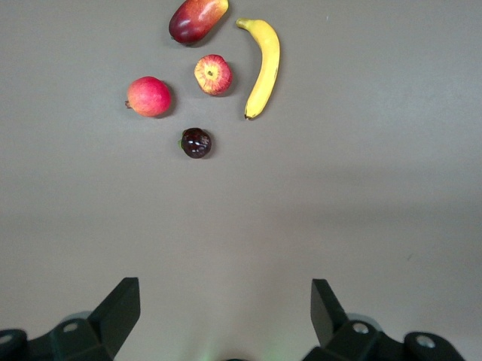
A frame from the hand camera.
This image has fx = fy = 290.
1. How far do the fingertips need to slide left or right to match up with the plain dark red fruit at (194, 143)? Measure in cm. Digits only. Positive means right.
-8
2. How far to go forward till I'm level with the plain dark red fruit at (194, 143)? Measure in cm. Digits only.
41
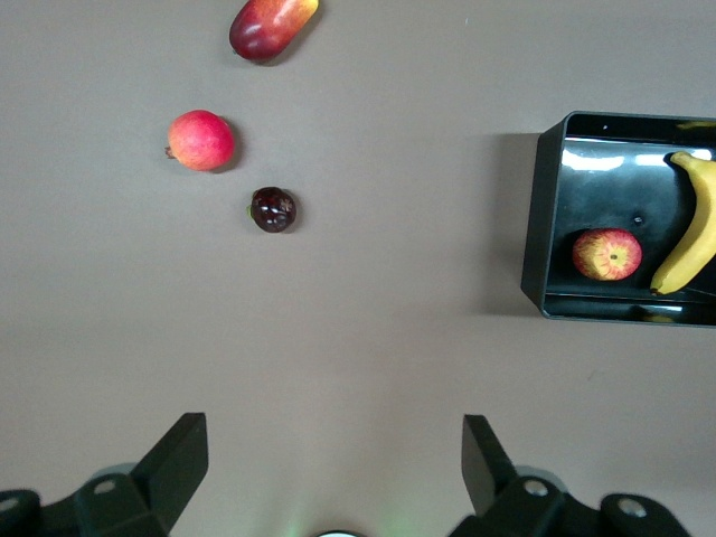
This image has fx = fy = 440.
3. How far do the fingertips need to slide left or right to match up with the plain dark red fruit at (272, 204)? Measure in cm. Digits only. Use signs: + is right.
-11
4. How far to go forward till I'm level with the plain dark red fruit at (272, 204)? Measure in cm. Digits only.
41
